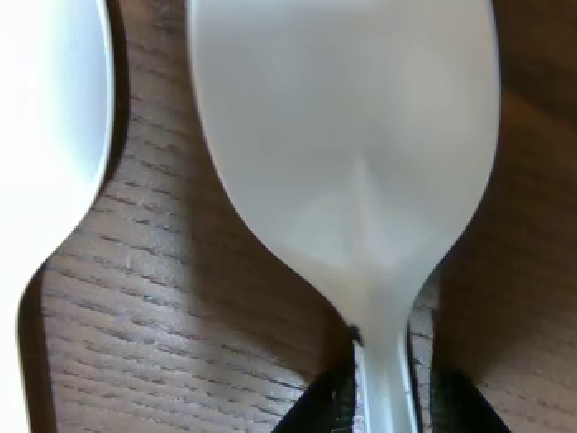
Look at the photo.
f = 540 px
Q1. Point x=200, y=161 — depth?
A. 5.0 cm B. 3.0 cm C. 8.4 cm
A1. C

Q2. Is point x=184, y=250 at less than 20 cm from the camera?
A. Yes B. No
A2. A

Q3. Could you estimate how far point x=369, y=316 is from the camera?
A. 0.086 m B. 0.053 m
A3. A

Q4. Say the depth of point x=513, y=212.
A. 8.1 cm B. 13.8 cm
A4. A

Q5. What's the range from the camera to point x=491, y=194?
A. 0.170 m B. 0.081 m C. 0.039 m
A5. B

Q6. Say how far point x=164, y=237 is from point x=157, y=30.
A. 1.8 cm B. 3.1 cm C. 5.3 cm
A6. B

